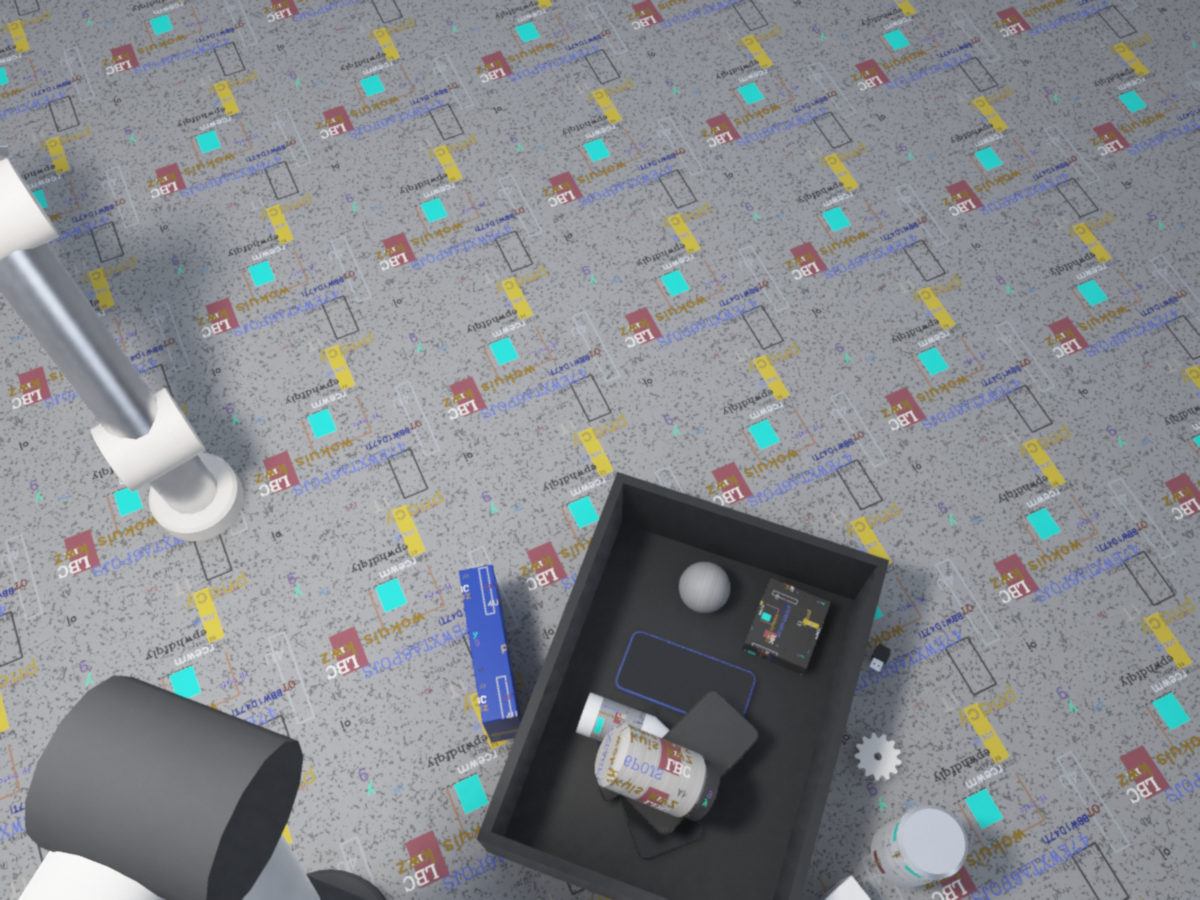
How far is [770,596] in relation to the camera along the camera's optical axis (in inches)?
48.95

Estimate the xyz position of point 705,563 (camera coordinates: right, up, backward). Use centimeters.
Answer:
(11.7, -12.5, -124.1)

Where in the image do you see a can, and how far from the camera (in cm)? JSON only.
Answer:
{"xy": [919, 847], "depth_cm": 104.5}

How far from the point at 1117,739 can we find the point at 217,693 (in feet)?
3.205

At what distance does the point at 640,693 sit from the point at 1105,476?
2.027 feet

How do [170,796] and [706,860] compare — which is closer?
[170,796]

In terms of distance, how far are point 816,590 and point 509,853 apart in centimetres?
45.2

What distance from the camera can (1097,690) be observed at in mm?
1230

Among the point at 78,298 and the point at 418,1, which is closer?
the point at 78,298

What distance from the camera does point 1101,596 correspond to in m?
1.276

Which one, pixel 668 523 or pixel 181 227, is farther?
pixel 181 227

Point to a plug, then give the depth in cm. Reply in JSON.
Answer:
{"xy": [879, 657], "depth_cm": 123.7}

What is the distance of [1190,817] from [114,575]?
3.950ft

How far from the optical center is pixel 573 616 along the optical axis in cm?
115.0

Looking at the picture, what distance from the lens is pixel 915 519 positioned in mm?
1316

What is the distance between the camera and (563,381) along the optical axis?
4.576 ft

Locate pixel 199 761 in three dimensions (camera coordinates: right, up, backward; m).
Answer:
(-0.216, -0.168, -0.606)

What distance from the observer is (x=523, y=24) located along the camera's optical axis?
5.411 ft

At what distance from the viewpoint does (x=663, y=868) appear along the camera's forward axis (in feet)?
3.771
